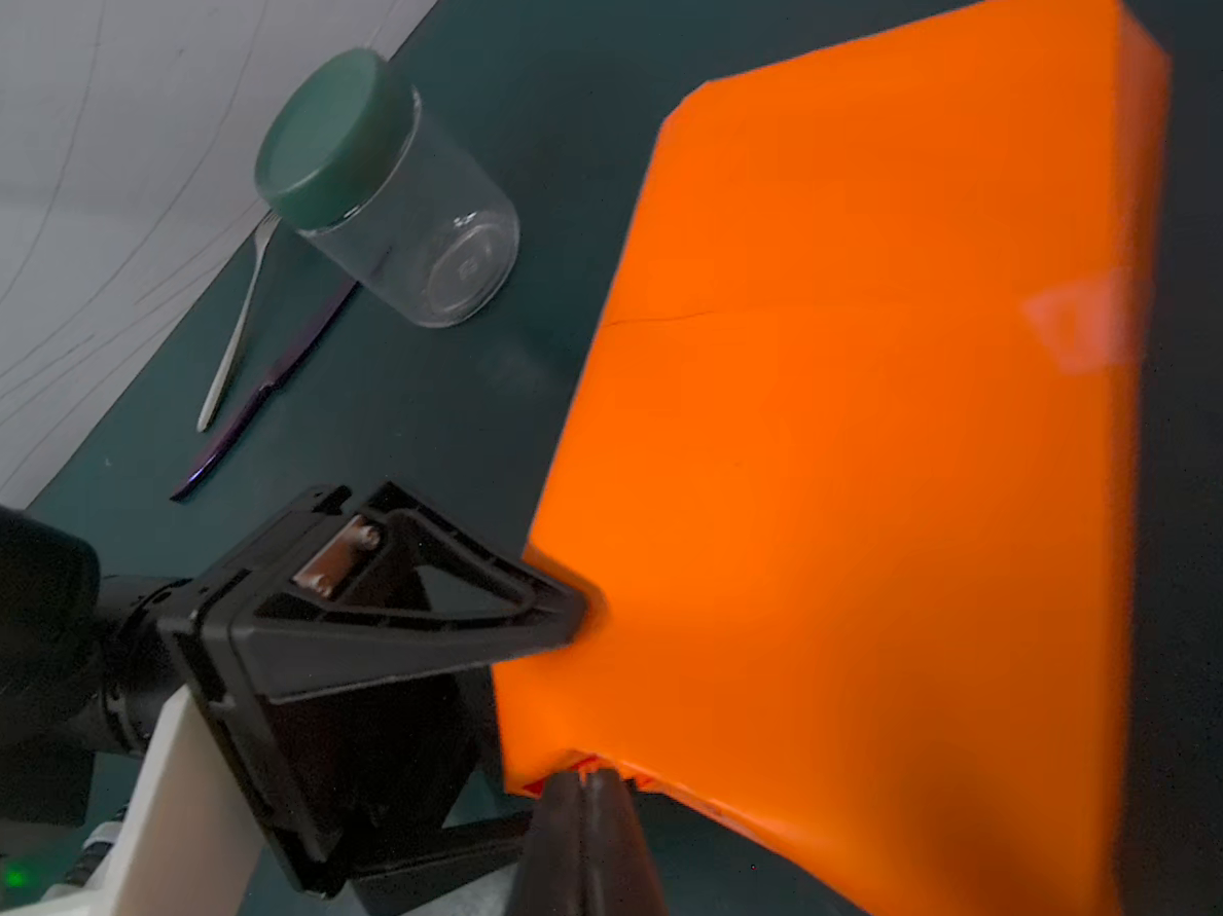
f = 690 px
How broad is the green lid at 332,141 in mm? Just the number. 79
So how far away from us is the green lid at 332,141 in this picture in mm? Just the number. 298
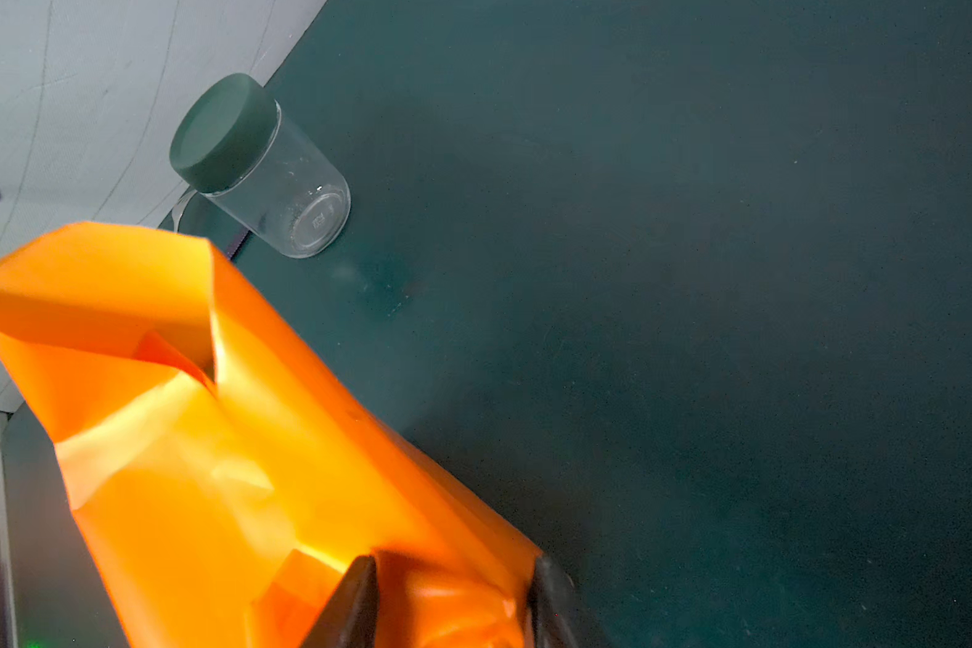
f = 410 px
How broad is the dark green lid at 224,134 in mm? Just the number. 81
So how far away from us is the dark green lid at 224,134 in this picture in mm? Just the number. 276
